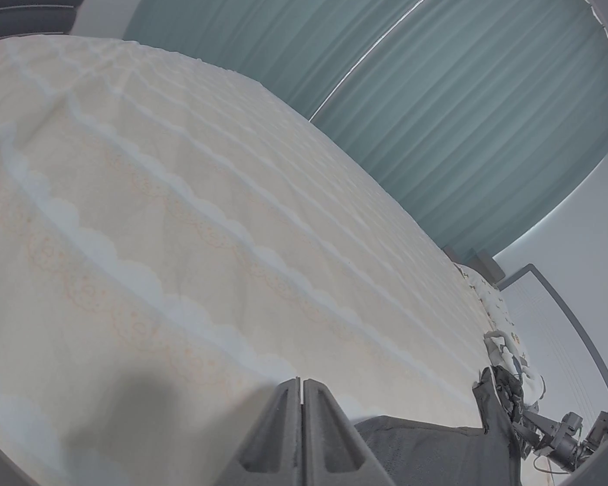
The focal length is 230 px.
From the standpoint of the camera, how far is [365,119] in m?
1.276

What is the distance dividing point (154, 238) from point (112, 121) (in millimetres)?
138

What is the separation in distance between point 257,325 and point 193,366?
0.146 ft

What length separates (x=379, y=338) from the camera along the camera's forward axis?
0.193 meters

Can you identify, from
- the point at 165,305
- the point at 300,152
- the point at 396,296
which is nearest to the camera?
the point at 165,305

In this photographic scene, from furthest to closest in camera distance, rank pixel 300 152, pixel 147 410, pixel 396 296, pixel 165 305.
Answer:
pixel 300 152 → pixel 396 296 → pixel 165 305 → pixel 147 410

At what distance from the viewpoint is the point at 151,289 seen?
0.308ft

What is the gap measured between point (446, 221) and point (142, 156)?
5.813 ft

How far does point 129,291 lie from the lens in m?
0.086

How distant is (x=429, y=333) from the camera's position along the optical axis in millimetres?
282

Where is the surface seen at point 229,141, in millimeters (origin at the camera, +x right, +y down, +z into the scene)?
(-91, -127, 262)

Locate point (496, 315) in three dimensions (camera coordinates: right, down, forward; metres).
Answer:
(0.935, 0.323, 0.847)

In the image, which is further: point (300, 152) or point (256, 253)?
point (300, 152)

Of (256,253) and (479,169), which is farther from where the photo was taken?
(479,169)

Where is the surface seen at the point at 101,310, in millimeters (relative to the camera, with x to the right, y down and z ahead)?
(-86, 26, 72)

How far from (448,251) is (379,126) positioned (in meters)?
1.012

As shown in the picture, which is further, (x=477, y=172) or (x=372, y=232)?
(x=477, y=172)

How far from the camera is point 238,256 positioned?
14.8cm

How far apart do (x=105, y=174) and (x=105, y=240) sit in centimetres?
5.6

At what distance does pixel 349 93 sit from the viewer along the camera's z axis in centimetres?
121.6

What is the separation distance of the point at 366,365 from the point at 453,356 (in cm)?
25.5

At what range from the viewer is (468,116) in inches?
44.37

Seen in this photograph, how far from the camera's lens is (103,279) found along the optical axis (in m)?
0.080
